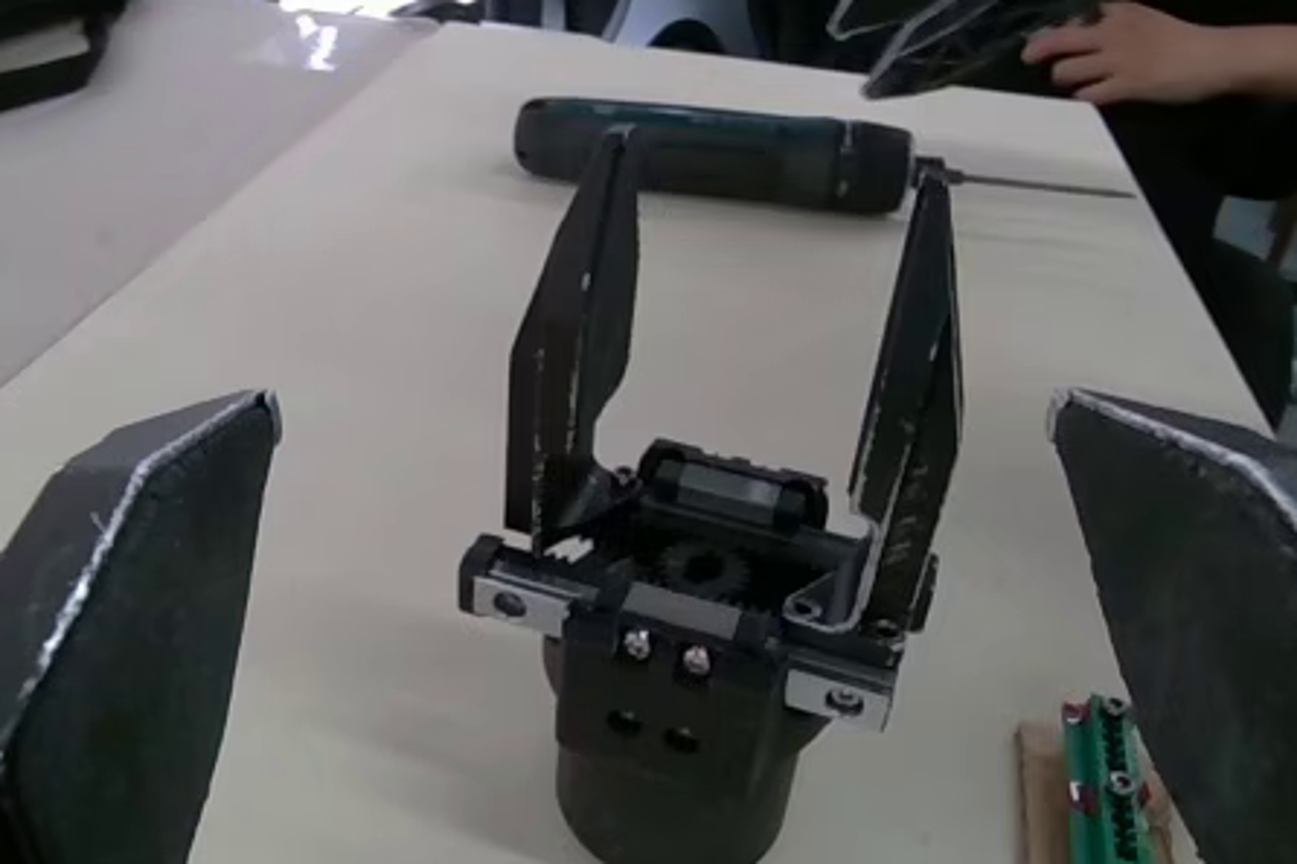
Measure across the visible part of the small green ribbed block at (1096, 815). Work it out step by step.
True size ≈ 1.4 cm
Edge pixels: (1071, 819), (1143, 810)
Size in pixels = √((1143 - 1071)² + (819 - 810)²) = 73 px
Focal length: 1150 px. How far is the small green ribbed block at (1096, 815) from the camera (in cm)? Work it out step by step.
Distance from the camera = focal length · true size / size in pixels = 1150 · 1.4 / 73 = 22.1 cm
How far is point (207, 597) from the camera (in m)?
0.084
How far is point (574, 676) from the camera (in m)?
0.192
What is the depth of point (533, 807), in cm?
23.6
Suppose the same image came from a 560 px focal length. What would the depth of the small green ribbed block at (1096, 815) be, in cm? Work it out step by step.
Distance from the camera = focal length · true size / size in pixels = 560 · 1.4 / 73 = 10.7 cm
